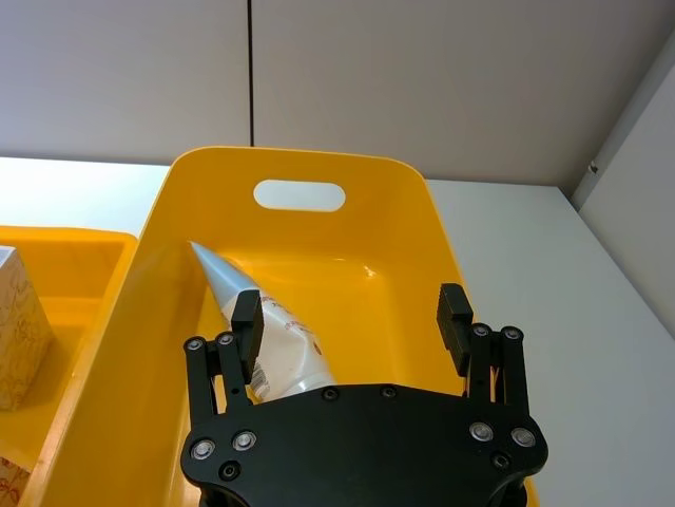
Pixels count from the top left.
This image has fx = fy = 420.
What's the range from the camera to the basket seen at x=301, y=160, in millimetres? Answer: 318 millimetres
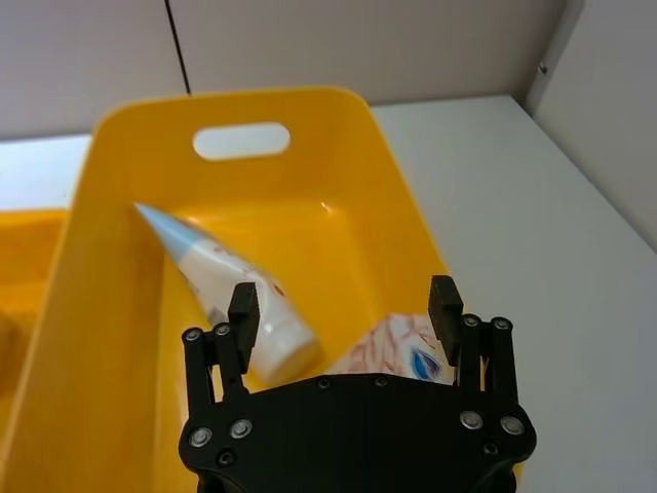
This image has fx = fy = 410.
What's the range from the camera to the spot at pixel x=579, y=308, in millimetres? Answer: 339 millimetres
